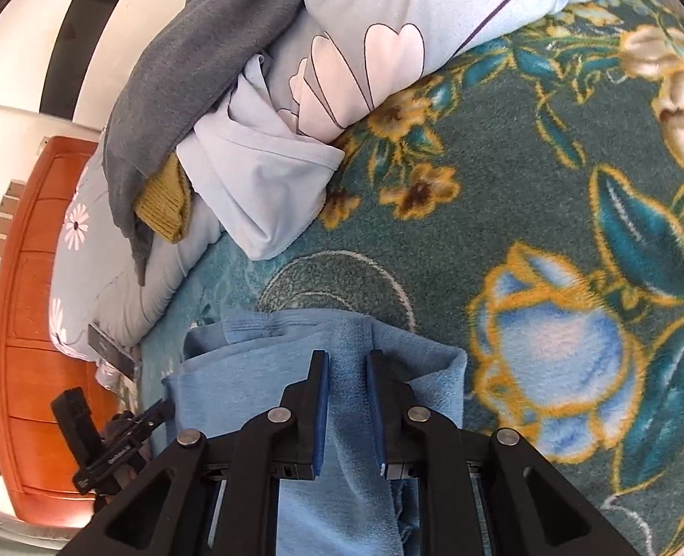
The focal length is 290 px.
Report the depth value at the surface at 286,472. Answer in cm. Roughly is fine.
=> 6 cm
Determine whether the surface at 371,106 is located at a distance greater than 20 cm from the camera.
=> No
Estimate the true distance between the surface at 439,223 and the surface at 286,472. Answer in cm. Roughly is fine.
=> 11 cm
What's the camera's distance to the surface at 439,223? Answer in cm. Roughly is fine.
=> 12 cm
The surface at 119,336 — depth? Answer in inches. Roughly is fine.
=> 18 in
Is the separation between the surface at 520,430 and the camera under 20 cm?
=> Yes
